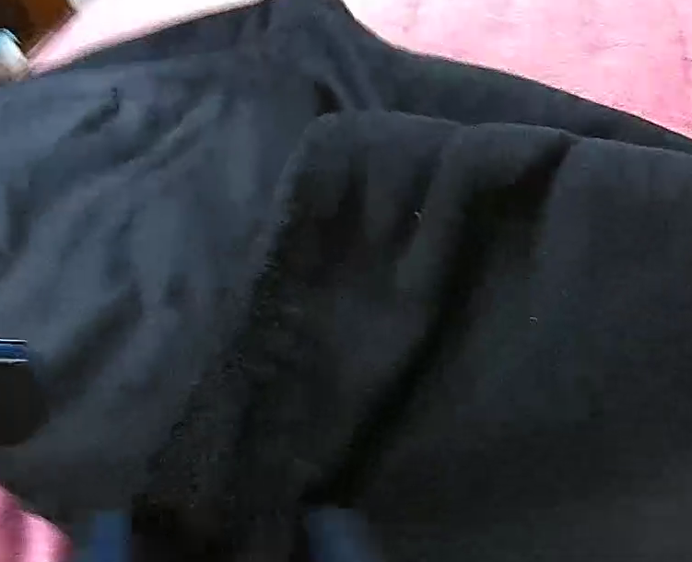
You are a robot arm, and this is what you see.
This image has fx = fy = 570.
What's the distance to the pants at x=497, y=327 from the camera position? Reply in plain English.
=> The pants at x=497, y=327 sits about 146 mm away.
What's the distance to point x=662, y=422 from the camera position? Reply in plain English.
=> Point x=662, y=422 sits about 123 mm away.
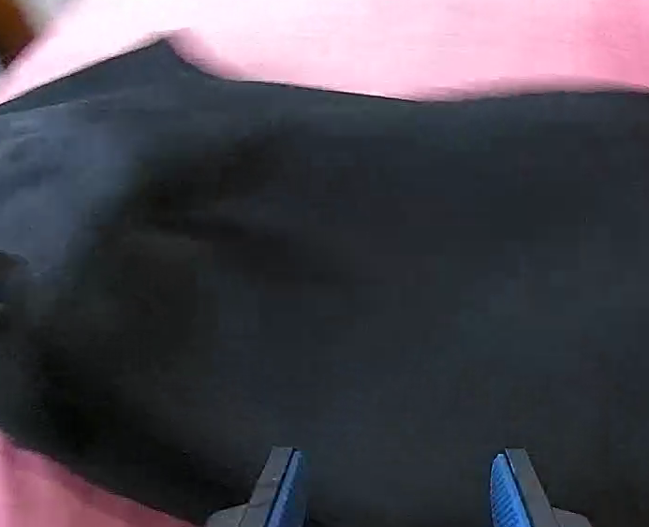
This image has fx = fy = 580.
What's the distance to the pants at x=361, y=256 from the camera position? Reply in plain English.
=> The pants at x=361, y=256 sits about 187 mm away.
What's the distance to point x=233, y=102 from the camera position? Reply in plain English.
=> Point x=233, y=102 sits about 274 mm away.
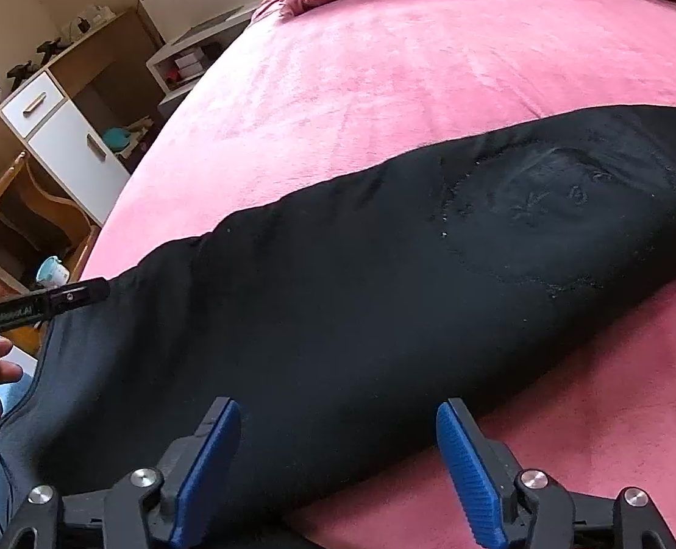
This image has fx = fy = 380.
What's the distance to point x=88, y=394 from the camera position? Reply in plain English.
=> Point x=88, y=394 sits about 210 mm away.
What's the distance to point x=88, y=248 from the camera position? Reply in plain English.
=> Point x=88, y=248 sits about 1173 mm away.
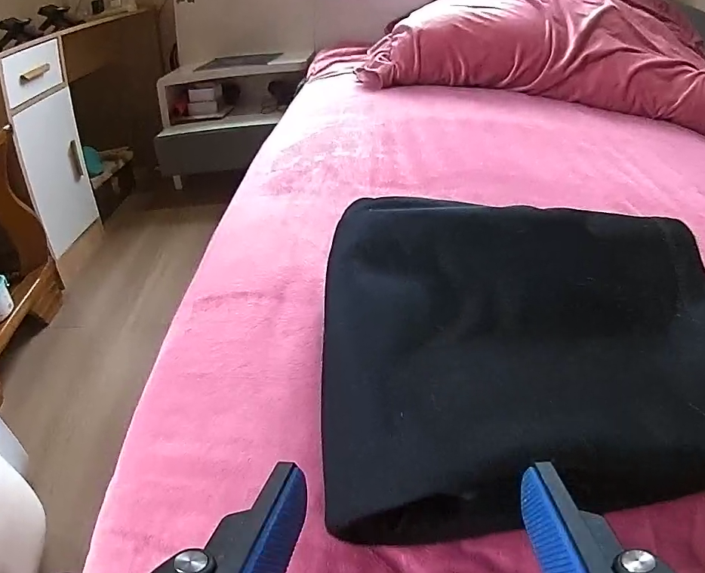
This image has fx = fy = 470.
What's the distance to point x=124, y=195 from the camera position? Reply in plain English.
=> Point x=124, y=195 sits about 1796 mm away.
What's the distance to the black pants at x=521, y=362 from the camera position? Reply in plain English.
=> The black pants at x=521, y=362 sits about 245 mm away.
